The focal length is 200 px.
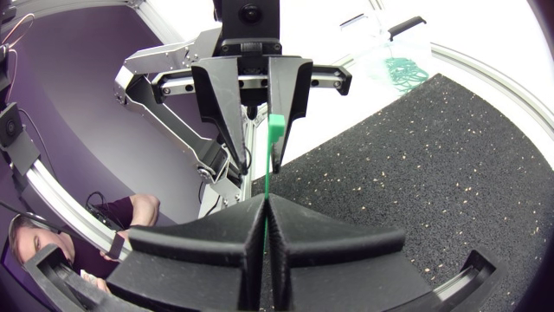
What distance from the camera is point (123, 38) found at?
1566 millimetres

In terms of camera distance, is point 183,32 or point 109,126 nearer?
point 183,32

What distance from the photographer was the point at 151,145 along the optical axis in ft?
4.791

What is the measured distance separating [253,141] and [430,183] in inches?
21.99

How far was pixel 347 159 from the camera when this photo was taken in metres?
0.374

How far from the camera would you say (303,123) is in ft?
1.968

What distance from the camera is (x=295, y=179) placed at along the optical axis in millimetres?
427

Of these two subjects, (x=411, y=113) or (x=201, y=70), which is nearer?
(x=201, y=70)

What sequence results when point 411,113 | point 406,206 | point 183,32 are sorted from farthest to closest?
point 183,32 → point 411,113 → point 406,206

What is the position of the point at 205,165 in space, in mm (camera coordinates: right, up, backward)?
(-141, -44, -421)

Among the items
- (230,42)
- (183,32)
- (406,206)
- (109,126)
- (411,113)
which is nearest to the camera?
(230,42)

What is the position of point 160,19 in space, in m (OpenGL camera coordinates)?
(-0.402, 0.471, -0.537)

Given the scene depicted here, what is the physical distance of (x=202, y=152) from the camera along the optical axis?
0.426 meters

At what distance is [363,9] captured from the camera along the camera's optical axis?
574 millimetres

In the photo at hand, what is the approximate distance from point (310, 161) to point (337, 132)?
0.109 meters

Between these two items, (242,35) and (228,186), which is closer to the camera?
(242,35)

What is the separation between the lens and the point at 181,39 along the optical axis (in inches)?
23.39

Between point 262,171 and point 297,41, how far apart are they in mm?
496

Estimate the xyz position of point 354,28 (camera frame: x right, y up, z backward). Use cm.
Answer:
(27.4, 37.8, -50.6)

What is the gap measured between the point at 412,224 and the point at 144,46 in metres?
2.808

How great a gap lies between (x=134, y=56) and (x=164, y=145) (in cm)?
149.8

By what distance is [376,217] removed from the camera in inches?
10.06

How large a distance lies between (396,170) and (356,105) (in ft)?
0.859
